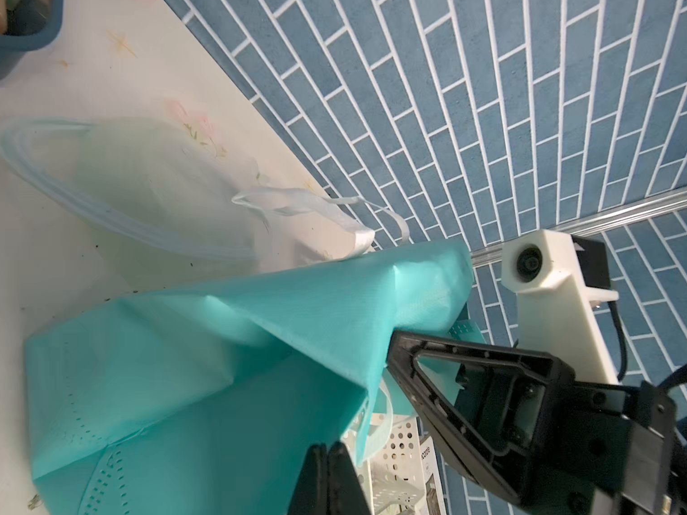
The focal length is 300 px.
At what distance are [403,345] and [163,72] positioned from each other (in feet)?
1.253

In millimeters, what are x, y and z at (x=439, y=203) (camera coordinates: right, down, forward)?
(219, -115, 728)

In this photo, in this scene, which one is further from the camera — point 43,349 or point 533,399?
point 43,349

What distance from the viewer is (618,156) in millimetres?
637

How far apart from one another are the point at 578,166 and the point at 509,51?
0.318m

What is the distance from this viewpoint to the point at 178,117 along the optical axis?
342mm

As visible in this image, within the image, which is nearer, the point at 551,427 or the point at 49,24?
the point at 551,427

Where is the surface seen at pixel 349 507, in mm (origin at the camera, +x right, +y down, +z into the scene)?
(1, 52, 64)

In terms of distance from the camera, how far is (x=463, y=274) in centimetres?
20.3

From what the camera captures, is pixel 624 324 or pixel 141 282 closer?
pixel 141 282

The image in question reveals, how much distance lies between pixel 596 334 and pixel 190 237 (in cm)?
32.9

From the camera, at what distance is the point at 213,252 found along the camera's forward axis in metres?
0.330

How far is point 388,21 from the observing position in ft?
1.418

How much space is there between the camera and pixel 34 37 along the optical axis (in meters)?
0.178

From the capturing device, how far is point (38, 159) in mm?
212

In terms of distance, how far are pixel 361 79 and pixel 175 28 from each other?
0.854 ft

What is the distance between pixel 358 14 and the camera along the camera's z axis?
16.73 inches

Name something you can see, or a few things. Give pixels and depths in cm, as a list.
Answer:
- ice pack (147, 192): 28.1 cm
